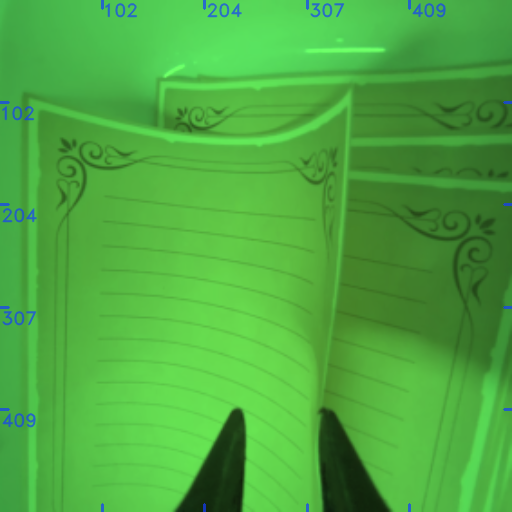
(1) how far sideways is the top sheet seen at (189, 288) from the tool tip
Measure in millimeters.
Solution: Left 50 mm.
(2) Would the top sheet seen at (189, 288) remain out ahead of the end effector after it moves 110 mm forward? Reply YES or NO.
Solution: NO.
